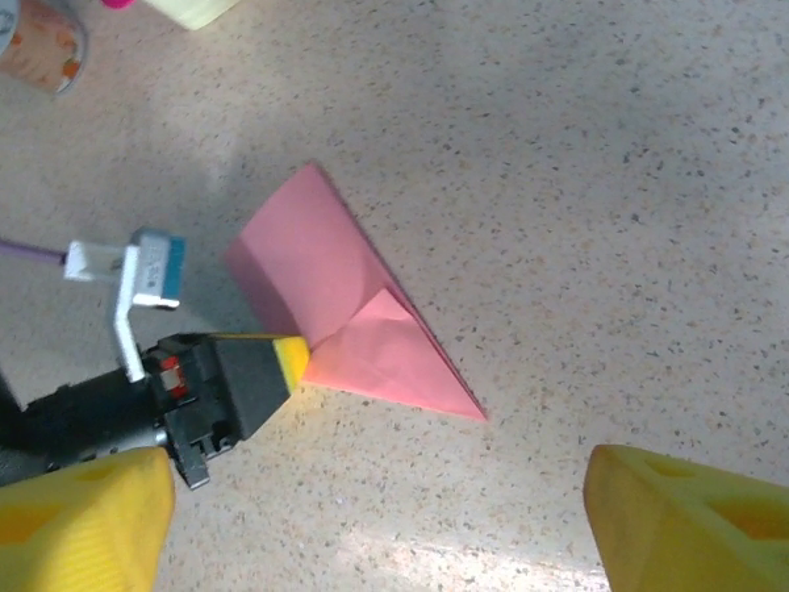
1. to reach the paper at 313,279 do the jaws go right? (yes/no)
No
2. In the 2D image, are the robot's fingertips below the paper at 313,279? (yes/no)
Yes.
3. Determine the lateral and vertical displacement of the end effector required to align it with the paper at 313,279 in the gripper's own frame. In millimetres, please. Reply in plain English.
To center the paper at 313,279 on the tool axis, the gripper moves 40 millimetres to the left and 77 millimetres down.
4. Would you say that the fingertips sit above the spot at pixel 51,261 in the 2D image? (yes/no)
No.
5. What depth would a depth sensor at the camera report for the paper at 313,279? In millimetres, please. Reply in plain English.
From the lens, the paper at 313,279 is about 340 millimetres away.
